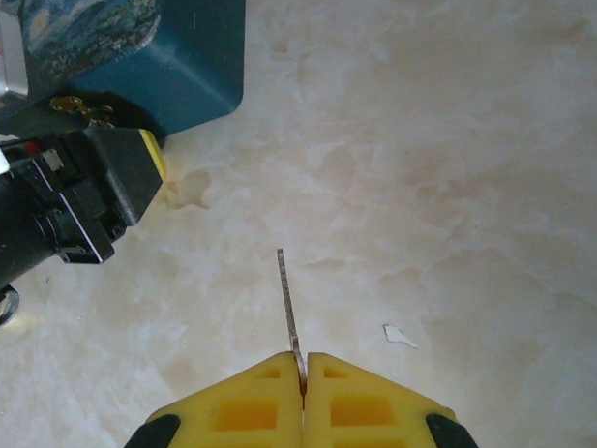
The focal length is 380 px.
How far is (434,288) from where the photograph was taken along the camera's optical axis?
167 millimetres

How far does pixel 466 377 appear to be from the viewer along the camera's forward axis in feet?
0.500

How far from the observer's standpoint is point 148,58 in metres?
0.188

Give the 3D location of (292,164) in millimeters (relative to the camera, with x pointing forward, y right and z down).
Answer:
(218, -3, -34)

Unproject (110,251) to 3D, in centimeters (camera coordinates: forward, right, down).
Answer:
(19.6, -9.7, 1.4)

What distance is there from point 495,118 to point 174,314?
0.671 feet

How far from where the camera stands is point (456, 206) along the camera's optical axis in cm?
17.1

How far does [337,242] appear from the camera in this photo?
194 mm

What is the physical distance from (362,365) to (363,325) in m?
0.018

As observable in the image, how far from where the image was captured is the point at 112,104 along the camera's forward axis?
224 millimetres

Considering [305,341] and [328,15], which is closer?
[305,341]

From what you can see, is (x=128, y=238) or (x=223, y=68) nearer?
(x=223, y=68)

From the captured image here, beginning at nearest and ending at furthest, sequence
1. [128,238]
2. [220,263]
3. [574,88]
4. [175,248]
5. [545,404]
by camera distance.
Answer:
1. [545,404]
2. [574,88]
3. [220,263]
4. [175,248]
5. [128,238]

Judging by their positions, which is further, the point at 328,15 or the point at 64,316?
the point at 64,316

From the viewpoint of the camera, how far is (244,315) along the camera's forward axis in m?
0.209

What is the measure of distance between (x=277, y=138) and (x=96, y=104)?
0.107 meters

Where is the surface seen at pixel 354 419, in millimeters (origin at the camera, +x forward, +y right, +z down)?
(72, 11, 38)

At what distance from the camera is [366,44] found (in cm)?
21.4

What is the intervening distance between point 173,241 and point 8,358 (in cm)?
19.2

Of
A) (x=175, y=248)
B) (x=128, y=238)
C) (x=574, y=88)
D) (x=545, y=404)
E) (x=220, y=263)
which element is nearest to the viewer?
(x=545, y=404)

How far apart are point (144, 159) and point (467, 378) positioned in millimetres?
208

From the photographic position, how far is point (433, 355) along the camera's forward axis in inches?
6.31

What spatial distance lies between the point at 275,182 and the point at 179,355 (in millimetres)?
117
